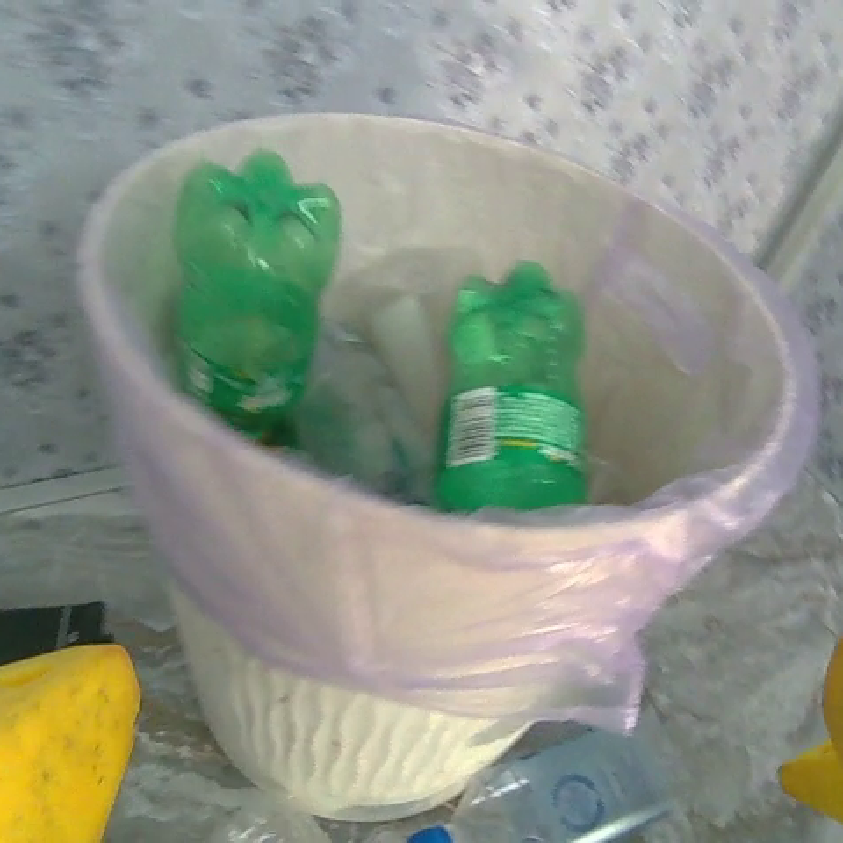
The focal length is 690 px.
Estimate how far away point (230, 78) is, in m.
0.389
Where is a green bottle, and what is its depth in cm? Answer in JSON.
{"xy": [511, 443], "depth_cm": 25.1}
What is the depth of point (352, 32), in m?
0.403
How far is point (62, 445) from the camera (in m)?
0.502
